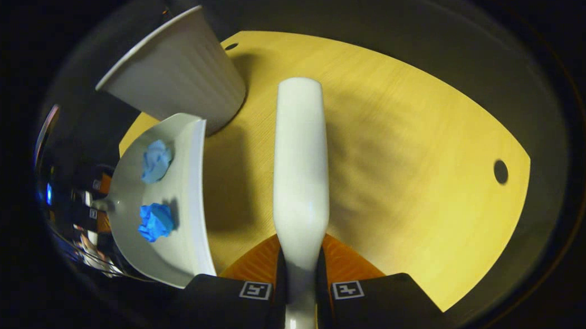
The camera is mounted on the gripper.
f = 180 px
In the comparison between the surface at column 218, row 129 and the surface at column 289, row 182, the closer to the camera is the surface at column 289, row 182.
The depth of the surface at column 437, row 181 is 18 centimeters.
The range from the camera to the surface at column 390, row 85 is 24 centimeters.
